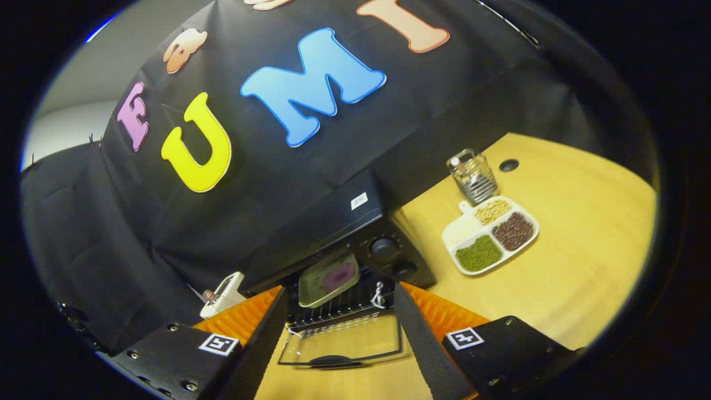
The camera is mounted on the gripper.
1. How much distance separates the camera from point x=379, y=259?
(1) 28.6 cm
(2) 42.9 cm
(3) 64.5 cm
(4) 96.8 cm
(1)
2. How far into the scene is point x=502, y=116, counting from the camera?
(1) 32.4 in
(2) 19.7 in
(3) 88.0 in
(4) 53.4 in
(2)
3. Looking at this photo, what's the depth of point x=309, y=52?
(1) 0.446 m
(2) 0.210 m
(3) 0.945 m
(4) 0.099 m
(1)
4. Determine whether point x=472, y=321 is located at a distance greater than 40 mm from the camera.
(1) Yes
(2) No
(1)
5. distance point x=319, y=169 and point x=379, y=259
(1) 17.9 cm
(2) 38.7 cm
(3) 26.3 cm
(2)
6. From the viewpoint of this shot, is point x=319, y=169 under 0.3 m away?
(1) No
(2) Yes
(1)
